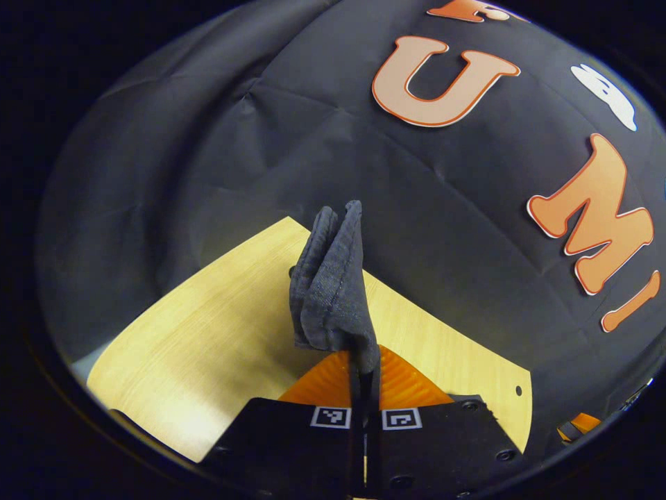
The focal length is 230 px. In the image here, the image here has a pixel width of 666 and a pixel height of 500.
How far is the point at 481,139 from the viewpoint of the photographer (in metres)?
0.311

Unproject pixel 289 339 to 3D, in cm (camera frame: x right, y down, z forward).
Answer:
(-7.7, 16.7, 34.0)

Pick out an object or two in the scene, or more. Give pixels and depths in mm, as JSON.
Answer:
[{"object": "table", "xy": [214, 347], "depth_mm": 269}]

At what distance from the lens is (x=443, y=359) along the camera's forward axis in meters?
0.430

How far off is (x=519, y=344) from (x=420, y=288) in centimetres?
42.1

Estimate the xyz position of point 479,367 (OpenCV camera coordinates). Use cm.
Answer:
(40.1, 38.2, 44.2)

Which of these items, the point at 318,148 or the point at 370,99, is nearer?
the point at 370,99

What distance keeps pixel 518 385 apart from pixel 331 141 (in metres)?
1.059

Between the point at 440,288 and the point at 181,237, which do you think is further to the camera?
the point at 181,237

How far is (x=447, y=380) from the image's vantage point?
37.7 centimetres

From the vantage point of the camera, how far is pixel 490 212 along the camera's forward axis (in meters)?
0.361

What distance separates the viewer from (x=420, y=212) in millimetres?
461

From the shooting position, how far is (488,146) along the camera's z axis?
1.009 ft

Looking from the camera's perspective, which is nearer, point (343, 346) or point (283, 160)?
point (343, 346)

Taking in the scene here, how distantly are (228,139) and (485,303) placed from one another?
0.878 metres

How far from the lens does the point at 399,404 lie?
0.065m

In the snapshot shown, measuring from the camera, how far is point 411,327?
18.90 inches

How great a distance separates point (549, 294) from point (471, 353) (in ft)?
0.966
